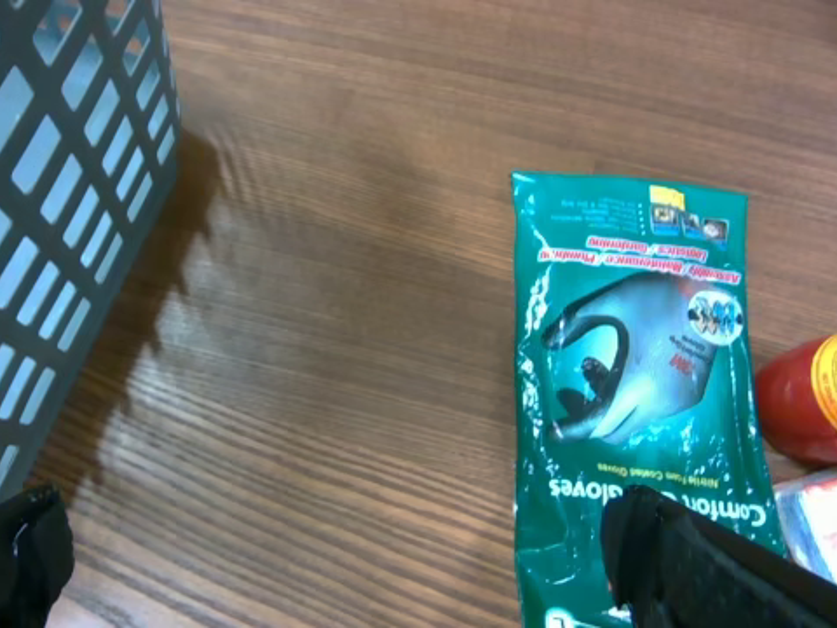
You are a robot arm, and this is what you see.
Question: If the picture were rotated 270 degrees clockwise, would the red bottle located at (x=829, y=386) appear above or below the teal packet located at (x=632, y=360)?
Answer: above

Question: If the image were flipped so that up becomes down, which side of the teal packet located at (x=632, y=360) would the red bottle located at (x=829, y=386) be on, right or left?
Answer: right

